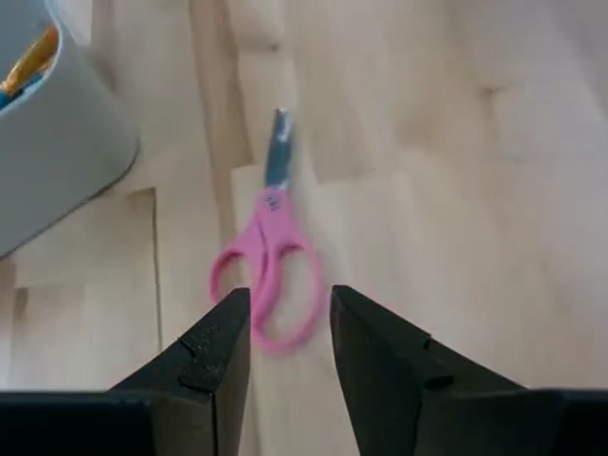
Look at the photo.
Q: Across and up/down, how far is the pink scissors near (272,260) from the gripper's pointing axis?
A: It's 0.1 centimeters left and 2.5 centimeters down.
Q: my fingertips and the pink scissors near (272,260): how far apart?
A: It measures 9.0 centimeters.
